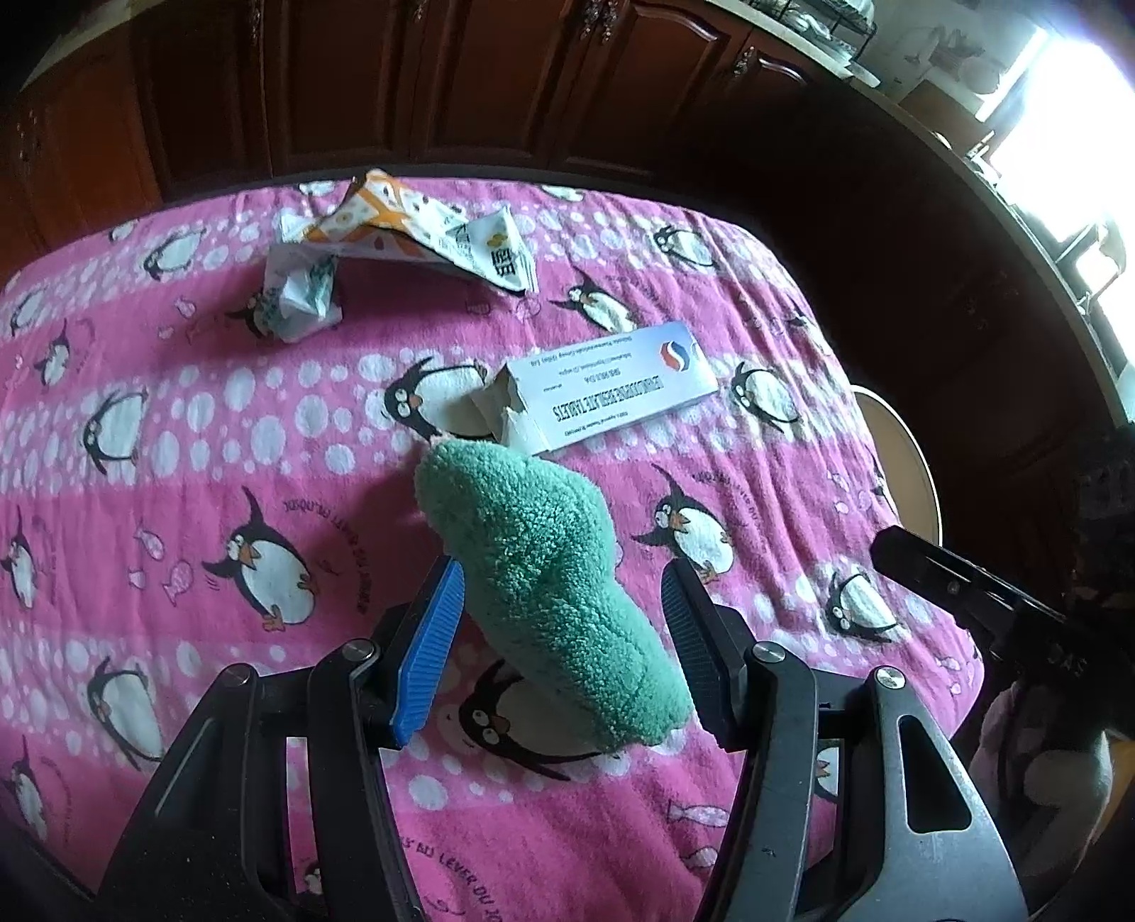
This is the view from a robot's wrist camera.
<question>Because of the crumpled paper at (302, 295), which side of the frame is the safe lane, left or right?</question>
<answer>Right.</answer>
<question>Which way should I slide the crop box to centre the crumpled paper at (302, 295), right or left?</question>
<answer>Left.</answer>
